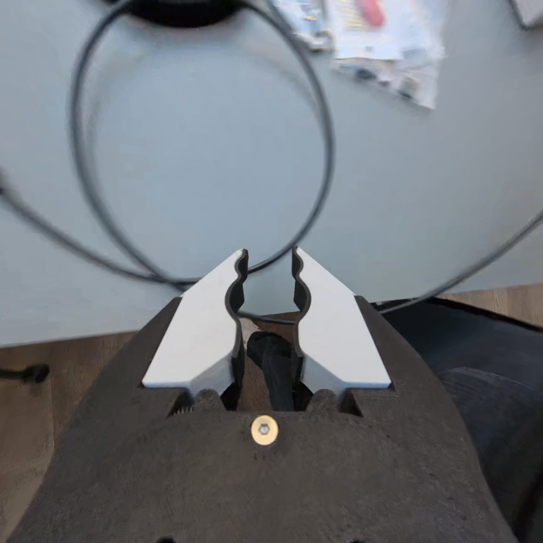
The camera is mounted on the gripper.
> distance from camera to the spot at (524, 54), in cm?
31.5 cm
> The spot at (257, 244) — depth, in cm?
22.7 cm
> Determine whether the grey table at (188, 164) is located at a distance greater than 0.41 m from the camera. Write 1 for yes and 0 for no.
0
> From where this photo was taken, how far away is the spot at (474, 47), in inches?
11.7 in
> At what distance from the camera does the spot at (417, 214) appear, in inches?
10.6 in
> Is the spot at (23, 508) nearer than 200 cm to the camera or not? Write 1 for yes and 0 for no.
1
